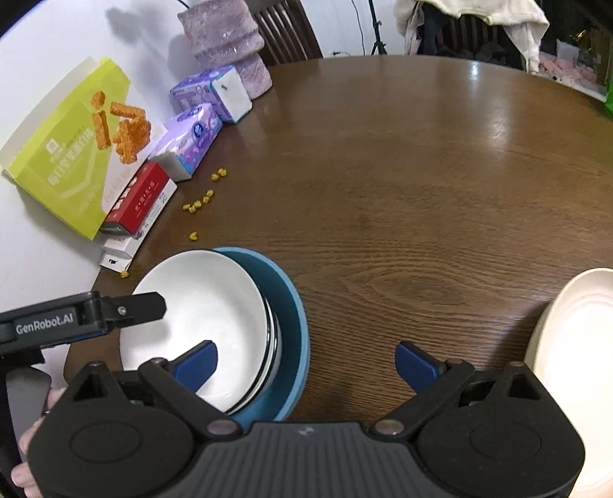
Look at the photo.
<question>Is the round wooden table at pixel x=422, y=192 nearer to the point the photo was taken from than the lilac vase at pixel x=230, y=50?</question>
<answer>Yes</answer>
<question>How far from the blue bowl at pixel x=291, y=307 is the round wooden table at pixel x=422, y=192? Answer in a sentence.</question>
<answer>A straight line from the round wooden table at pixel x=422, y=192 to the blue bowl at pixel x=291, y=307 would be 20.5 centimetres long.</answer>
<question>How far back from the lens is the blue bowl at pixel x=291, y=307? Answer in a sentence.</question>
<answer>The blue bowl at pixel x=291, y=307 has a depth from the camera of 18.2 centimetres.</answer>
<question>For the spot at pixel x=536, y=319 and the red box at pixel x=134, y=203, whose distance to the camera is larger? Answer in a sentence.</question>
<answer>As for the spot at pixel x=536, y=319 and the red box at pixel x=134, y=203, the farther away is the red box at pixel x=134, y=203.</answer>
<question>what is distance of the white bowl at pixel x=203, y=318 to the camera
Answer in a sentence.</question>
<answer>The estimated depth of the white bowl at pixel x=203, y=318 from the camera is 22.2 centimetres.</answer>
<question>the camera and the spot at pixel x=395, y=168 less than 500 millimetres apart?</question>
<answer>Yes</answer>
